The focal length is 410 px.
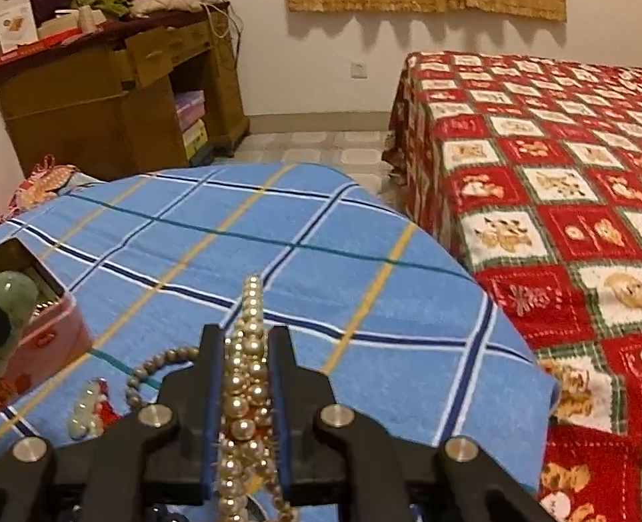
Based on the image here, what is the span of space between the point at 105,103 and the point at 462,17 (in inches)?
69.50

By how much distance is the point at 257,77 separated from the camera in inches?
82.29

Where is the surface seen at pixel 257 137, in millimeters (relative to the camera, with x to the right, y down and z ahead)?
(-348, -701, 2235)

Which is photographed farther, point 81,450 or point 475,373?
point 475,373

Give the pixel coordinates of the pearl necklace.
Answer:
(253, 419)

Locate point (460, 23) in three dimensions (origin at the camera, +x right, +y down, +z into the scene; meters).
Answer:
(0.786, -1.191, 1.786)

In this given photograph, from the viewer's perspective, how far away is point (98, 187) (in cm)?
45.1

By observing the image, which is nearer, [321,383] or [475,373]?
[321,383]

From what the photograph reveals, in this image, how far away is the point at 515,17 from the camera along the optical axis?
1.698m

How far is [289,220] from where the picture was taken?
0.361 m

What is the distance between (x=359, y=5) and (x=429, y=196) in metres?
1.535

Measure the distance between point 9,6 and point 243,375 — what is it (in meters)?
1.505

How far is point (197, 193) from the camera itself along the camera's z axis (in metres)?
0.420

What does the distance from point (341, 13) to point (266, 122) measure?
769mm

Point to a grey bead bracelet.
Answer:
(153,366)

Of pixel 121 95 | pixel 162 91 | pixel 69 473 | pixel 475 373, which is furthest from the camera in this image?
pixel 162 91

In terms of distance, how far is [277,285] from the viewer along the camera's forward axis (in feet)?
0.964

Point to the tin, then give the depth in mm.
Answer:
[44,352], 223 mm

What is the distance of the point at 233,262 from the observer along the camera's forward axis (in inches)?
12.65

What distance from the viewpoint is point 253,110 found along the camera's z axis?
222.3 centimetres
